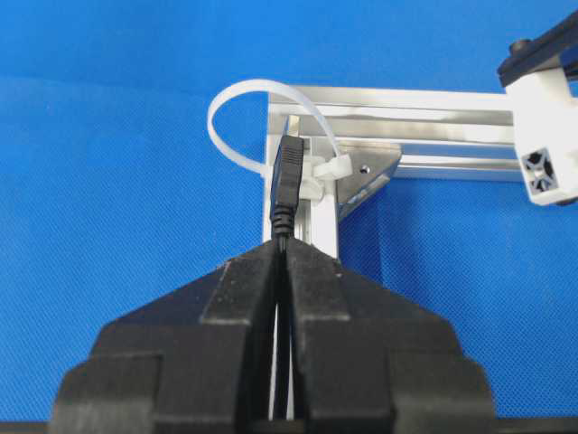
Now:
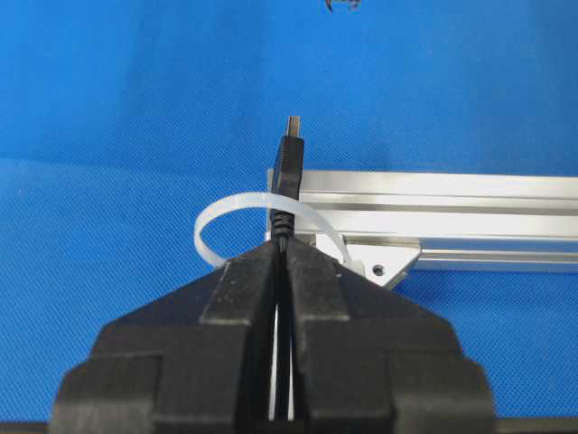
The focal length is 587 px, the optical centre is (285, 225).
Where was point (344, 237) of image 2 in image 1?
[337, 142]
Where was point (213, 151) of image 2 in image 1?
[220, 75]
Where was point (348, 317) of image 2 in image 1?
on the gripper
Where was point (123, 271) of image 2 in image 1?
[141, 174]
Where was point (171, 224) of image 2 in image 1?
[183, 136]
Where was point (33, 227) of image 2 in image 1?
[61, 136]
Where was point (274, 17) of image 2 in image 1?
out of view
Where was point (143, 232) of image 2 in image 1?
[158, 142]
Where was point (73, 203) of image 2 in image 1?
[96, 117]
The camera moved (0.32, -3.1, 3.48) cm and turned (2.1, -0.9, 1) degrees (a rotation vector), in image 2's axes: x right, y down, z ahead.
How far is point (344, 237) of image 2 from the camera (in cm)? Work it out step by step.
In image 1: (337, 142)
Lens distortion: small
With the camera's turn undone = (337, 142) rotated by (-2.1, 0.9, -1) degrees = (345, 163)
Parallax in y = 163 - 237 = -74 px
Pixels from centre = 163 - 225 = -62 px
Depth = (focal length * move down - pixels from centre * move ahead) / parallax = (587 * (-3.1) - (-62) * 3.48) / (-74) = (-1819.7 - (-215.76)) / (-74) = -1603.94 / (-74) = 21.7 cm
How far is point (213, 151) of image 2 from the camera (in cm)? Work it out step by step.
In image 1: (220, 75)
Lens distortion: small
With the camera's turn undone = (220, 75) rotated by (-2.1, 0.9, -1) degrees = (227, 99)
Parallax in y = 99 - 151 = -52 px
Pixels from centre = 99 - 225 = -126 px
Depth = (focal length * move down - pixels from centre * move ahead) / parallax = (587 * (-3.1) - (-126) * 3.48) / (-52) = (-1819.7 - (-438.48)) / (-52) = -1381.22 / (-52) = 26.6 cm
